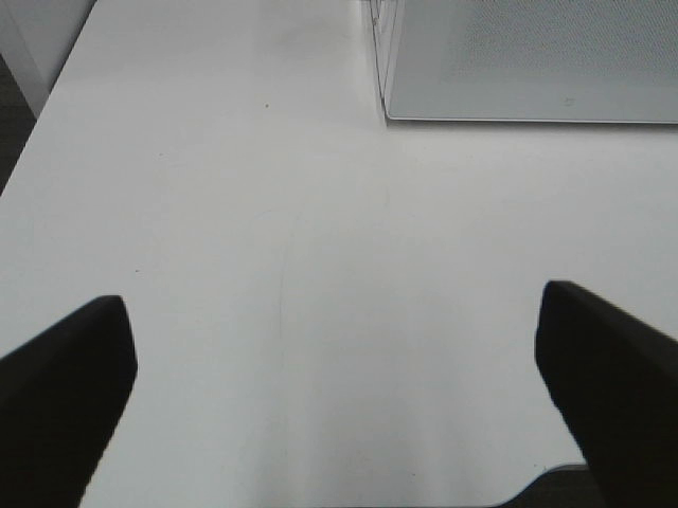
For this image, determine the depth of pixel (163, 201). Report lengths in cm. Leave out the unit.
47.8

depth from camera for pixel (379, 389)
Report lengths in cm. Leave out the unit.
37.4

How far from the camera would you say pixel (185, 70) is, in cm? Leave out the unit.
60.3

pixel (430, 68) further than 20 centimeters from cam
Yes

